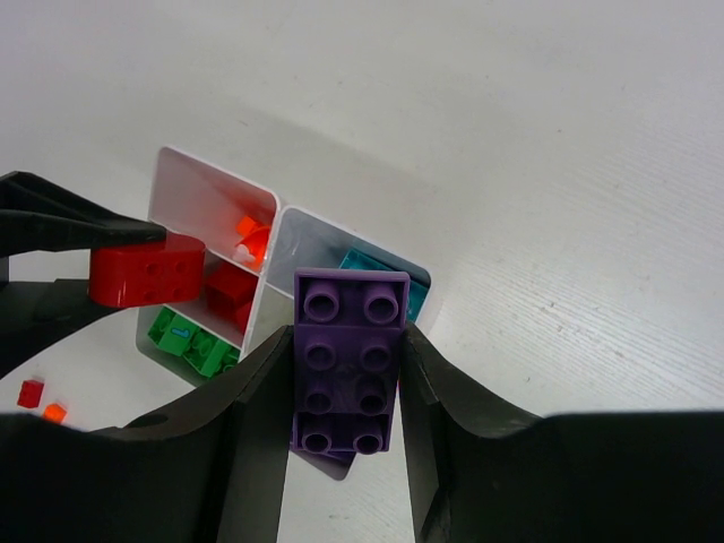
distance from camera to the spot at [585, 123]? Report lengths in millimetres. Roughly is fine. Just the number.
350
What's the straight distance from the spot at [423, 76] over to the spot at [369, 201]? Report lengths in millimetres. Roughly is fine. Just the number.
120
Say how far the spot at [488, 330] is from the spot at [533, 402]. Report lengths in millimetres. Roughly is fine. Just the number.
61
